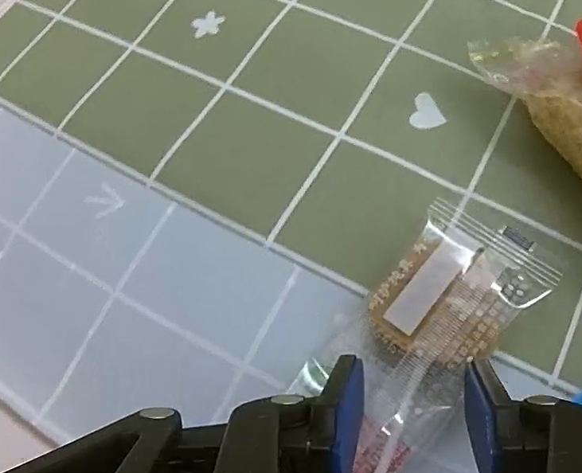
- the spot at 334,230 to the red label at 382,447 straight line: 71 millimetres
- nearest pick (the green checked tablecloth at 279,24, the red label at 382,447): the red label
- the green checked tablecloth at 279,24 to the spot at 412,405 dist: 159 millimetres
- the spot at 412,405 z distance from camera: 160 millimetres
- depth margin the spot at 380,194 over the spot at 385,373: 36 millimetres
